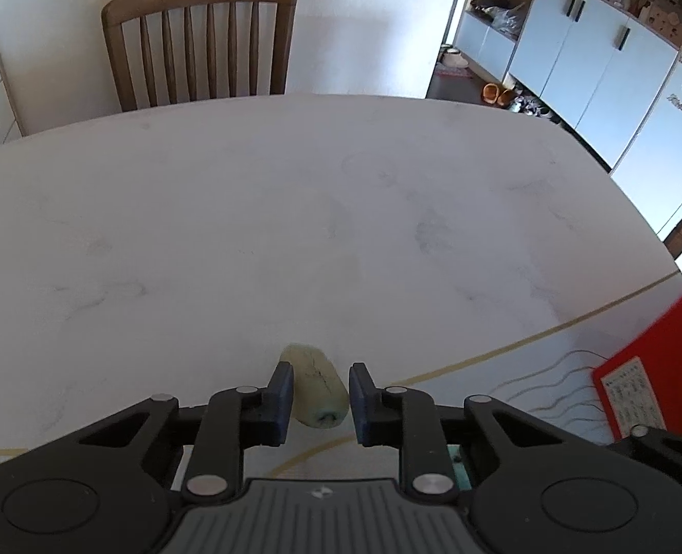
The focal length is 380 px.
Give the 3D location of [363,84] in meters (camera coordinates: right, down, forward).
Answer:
(0.077, -0.599, 1.098)

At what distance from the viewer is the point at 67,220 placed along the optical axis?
22.7 centimetres

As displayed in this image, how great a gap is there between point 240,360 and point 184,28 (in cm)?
87.4

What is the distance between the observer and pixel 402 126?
0.35 meters

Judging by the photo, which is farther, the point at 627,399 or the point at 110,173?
the point at 110,173

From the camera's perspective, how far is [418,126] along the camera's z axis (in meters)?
0.36

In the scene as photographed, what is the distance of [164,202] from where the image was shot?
24.9 centimetres

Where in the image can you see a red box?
(652, 378)

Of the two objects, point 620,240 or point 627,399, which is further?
point 620,240

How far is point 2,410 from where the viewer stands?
0.14 metres

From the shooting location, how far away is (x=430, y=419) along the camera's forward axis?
87mm

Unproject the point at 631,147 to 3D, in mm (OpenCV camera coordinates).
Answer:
(1482, -653, 1459)

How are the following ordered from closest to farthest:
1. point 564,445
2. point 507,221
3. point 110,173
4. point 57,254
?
point 564,445, point 57,254, point 110,173, point 507,221

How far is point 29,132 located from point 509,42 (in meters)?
2.58

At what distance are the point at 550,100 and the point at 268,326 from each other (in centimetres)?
237.2

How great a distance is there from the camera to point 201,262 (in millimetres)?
227

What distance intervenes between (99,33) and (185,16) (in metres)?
0.23

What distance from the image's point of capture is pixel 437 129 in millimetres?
362

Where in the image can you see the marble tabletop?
[272,224]

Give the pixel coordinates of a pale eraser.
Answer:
(315, 388)
